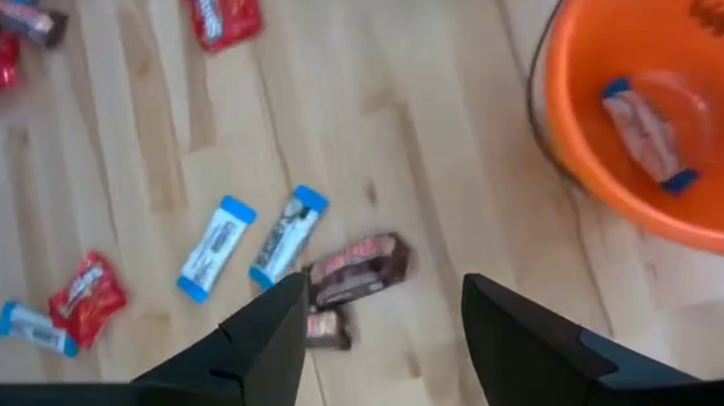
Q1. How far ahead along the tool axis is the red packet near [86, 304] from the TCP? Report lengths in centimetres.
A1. 24.6 centimetres ahead.

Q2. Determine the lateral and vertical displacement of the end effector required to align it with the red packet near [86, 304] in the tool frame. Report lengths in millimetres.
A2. You'd move 265 millimetres left and 152 millimetres down.

